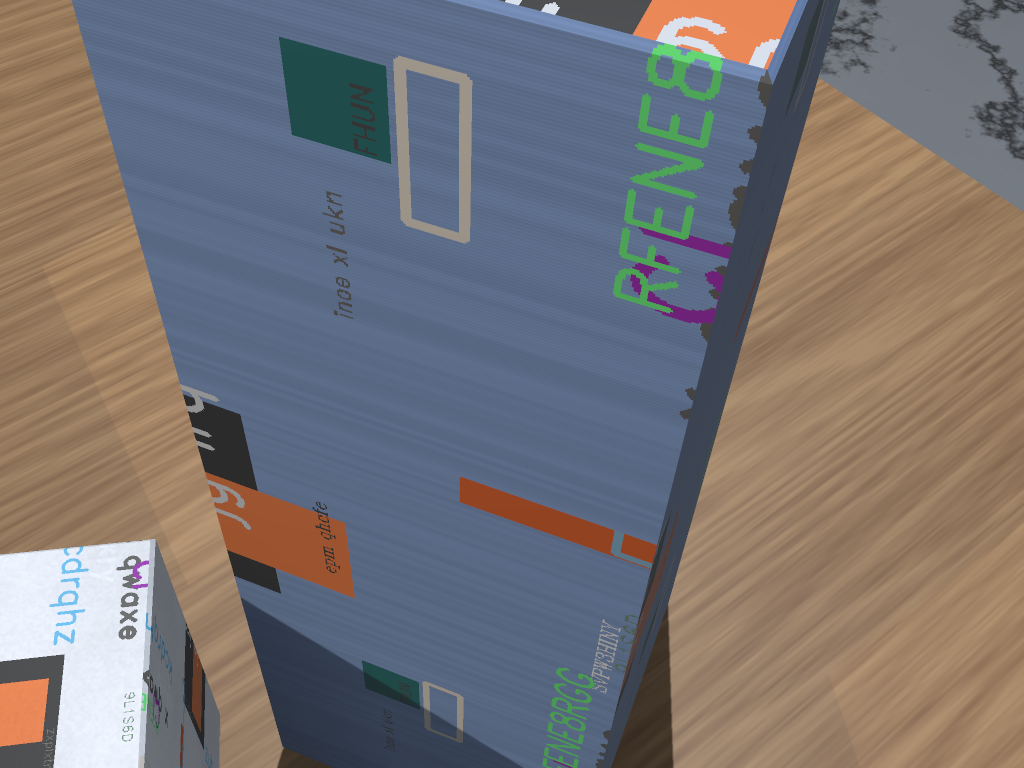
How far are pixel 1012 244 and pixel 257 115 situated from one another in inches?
13.07

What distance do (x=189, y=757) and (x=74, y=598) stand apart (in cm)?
4.5

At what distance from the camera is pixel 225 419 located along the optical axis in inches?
6.88

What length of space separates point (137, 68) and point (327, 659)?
132 millimetres

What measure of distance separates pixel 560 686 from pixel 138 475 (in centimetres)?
16.8

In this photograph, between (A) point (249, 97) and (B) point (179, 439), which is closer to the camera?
(A) point (249, 97)

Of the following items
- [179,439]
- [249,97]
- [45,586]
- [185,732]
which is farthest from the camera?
[179,439]

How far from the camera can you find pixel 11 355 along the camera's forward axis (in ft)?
1.140

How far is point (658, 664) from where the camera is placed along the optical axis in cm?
29.3

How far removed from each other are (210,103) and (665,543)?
0.093 m

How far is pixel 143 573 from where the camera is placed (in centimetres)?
21.4

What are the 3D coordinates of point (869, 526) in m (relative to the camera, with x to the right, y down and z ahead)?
(0.097, 0.039, 0.321)

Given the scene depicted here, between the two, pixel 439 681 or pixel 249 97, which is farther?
pixel 439 681

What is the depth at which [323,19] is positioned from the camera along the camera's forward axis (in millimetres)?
113

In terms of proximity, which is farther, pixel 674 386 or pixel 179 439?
pixel 179 439

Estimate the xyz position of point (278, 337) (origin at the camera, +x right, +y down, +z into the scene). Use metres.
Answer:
(-0.030, -0.006, 0.154)

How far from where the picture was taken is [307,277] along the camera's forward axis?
0.143 meters

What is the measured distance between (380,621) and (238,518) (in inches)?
1.21

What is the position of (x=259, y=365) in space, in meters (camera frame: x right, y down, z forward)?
(-0.034, -0.003, 0.161)

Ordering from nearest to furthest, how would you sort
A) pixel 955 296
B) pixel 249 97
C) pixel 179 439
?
pixel 249 97 < pixel 179 439 < pixel 955 296

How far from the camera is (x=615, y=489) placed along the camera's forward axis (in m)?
0.151

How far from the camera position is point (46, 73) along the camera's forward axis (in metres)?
0.433

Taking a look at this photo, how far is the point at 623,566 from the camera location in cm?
16.3
